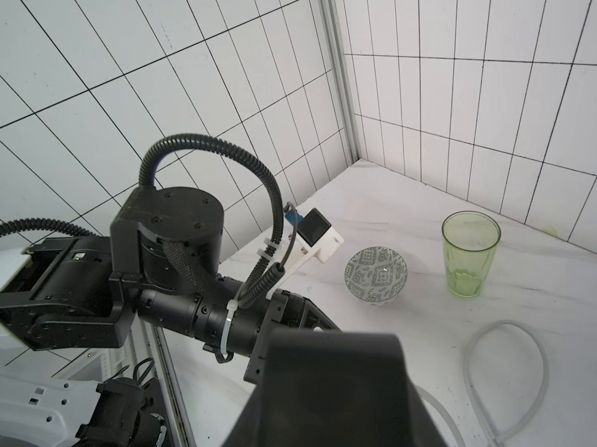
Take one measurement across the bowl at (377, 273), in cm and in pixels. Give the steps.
True size: about 11.2 cm
Opposite edges: (359, 299), (392, 249)
Size in the image = sqrt((392 - 359)^2 + (299 - 249)^2) = 60 px
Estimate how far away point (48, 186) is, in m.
0.483
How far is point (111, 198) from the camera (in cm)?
54.7
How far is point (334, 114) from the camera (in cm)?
82.3
